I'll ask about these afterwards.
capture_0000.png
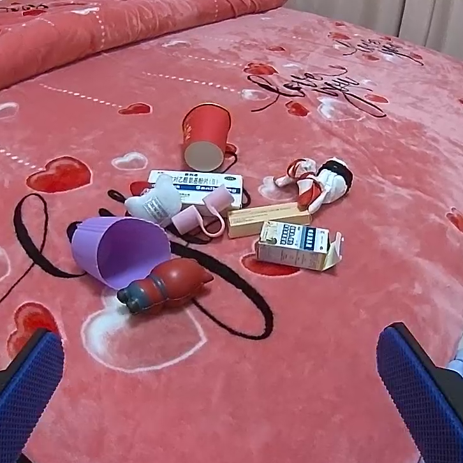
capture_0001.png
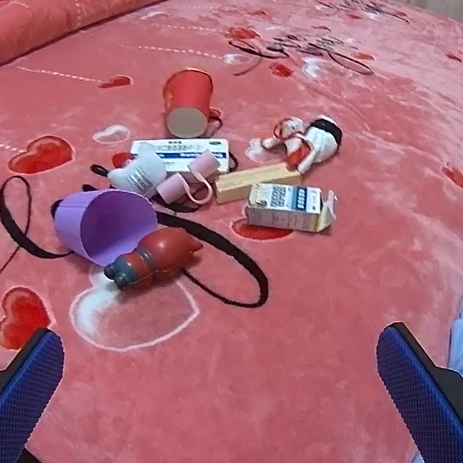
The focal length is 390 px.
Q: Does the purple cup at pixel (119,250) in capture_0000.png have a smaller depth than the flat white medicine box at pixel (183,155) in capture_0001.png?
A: yes
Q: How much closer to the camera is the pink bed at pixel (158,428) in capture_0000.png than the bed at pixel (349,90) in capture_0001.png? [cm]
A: 35.7 centimetres
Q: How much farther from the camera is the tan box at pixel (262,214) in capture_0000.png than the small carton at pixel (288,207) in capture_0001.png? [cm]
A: 7.0 centimetres
